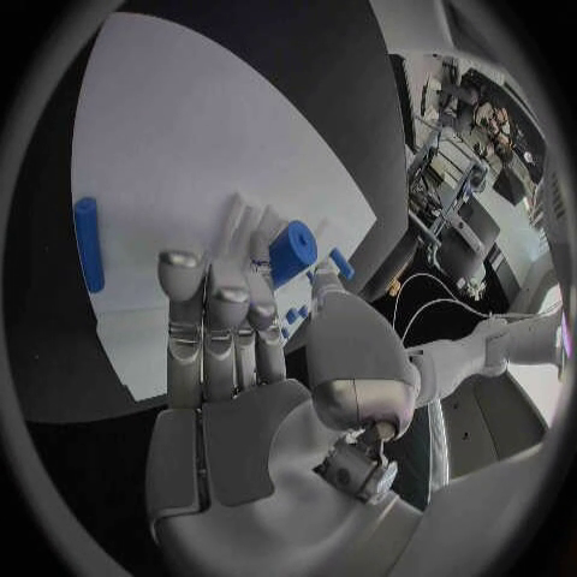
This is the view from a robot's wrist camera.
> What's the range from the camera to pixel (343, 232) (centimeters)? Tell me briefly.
Estimated at 23.2 cm.
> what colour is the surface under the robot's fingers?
it's white, maybe a bit greyish in this light.
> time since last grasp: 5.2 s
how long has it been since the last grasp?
it's been 5.2 seconds since the last grasp.
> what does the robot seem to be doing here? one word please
grasping
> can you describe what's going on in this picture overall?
a grey robotic hand is reaching over a pale board with several blue cylindrical pieces on and around it. off to the right there's a cluttered area with a metal frame, some equipment and white cables. the whole view is rounded and warped, like it's through a fisheye lens.
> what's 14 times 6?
14 times 6 is 84.
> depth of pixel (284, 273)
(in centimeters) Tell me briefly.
It's roughly 14.0 cm from the lens.
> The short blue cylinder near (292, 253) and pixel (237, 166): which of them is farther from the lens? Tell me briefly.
The short blue cylinder near (292, 253) is farther.
